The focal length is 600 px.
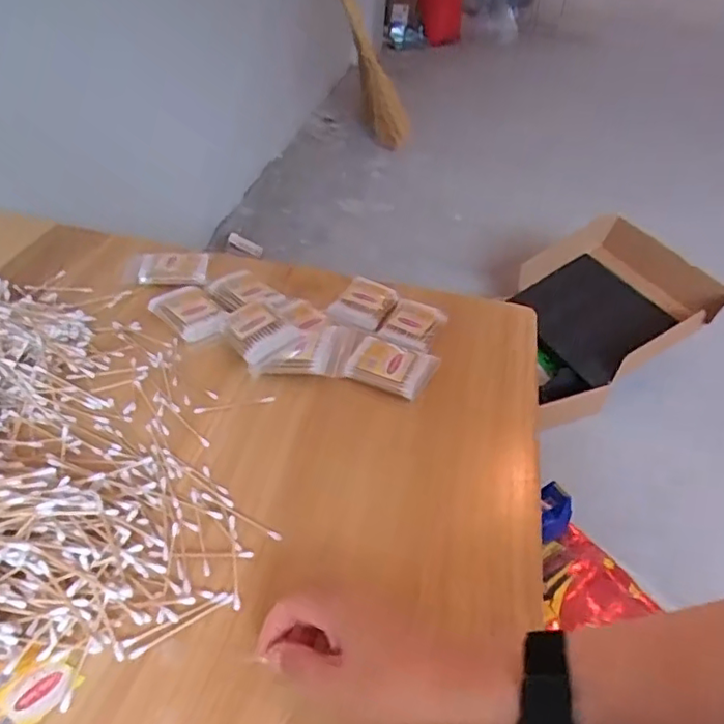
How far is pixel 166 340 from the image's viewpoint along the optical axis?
0.613 metres

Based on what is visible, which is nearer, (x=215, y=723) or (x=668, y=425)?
(x=215, y=723)

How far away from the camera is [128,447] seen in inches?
19.69

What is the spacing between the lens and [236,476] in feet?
1.576

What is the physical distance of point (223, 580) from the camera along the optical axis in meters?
0.414

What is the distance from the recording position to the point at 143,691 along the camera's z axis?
0.355 metres

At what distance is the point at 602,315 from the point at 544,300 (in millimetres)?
143

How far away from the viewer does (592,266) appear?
1551 mm

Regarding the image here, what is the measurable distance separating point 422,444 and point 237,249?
1.401 m

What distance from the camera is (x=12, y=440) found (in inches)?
19.09

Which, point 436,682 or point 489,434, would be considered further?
point 489,434

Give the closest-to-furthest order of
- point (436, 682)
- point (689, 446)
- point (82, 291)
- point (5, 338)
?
point (436, 682) → point (5, 338) → point (82, 291) → point (689, 446)

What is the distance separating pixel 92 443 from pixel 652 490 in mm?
1174

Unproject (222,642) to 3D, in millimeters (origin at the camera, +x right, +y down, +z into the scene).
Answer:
(-88, 177, 378)

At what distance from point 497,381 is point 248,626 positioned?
0.337 m

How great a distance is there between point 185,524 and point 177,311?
0.855ft

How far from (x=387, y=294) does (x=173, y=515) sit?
0.347 meters

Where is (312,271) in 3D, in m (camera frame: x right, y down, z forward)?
(-0.059, -0.107, 0.724)

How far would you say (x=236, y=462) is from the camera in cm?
49.3

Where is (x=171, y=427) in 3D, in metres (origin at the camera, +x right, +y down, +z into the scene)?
(-0.164, 0.056, 0.520)

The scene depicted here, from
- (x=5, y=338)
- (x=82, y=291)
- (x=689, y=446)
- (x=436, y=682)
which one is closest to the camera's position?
(x=436, y=682)

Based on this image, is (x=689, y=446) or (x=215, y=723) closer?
(x=215, y=723)

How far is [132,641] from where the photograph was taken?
37.6cm
